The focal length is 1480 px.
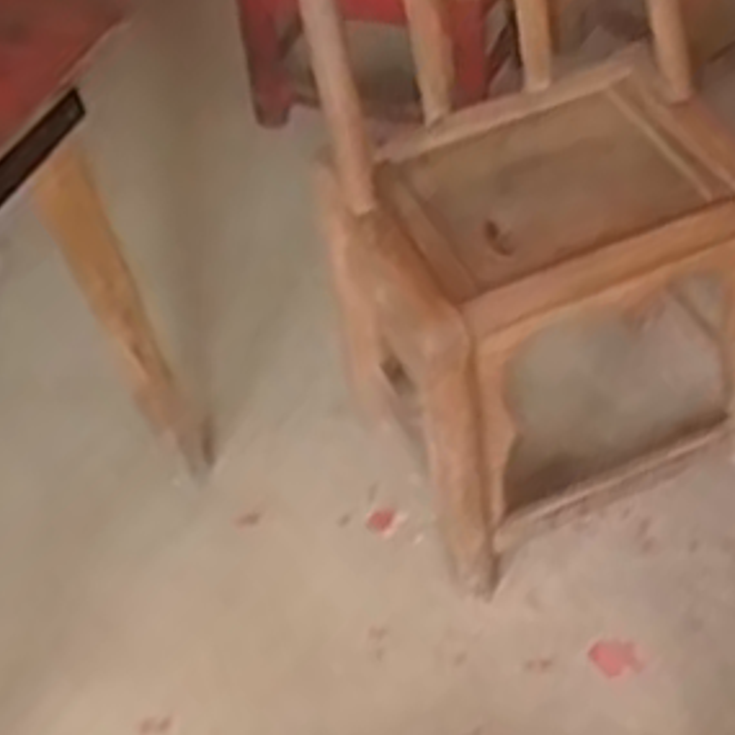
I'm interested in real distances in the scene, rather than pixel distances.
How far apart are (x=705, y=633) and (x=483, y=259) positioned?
1.643 ft

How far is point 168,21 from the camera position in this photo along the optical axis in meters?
2.553

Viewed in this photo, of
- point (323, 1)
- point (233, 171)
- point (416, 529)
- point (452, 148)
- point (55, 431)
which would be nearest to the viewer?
point (323, 1)

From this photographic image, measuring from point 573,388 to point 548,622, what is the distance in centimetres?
34.0

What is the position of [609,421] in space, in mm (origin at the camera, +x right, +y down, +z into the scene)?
(303, 68, 1837)

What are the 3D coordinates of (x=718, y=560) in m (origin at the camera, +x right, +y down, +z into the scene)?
(0.386, 0.213, 1.623)

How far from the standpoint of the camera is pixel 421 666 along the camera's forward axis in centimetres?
162.7

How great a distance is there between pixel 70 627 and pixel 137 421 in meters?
0.269

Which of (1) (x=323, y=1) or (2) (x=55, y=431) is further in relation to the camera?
(2) (x=55, y=431)

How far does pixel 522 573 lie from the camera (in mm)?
1649

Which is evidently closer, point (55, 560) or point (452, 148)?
point (452, 148)

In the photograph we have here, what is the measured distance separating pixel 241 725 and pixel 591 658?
0.378 meters

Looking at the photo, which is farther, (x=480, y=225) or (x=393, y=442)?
(x=393, y=442)

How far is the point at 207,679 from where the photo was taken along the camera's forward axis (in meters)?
1.657

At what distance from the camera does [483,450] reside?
1.502 metres

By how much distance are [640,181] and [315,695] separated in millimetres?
647

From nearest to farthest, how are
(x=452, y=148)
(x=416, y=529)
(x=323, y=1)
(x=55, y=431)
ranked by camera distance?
(x=323, y=1), (x=452, y=148), (x=416, y=529), (x=55, y=431)

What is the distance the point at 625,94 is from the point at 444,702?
67.2cm

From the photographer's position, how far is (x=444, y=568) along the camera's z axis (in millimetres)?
1676

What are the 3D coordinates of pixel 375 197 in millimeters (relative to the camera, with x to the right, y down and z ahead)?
(8, -171, 1475)

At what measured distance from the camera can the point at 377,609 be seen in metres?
1.677

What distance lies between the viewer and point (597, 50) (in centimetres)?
233.4

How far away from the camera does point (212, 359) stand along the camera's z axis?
7.002 feet
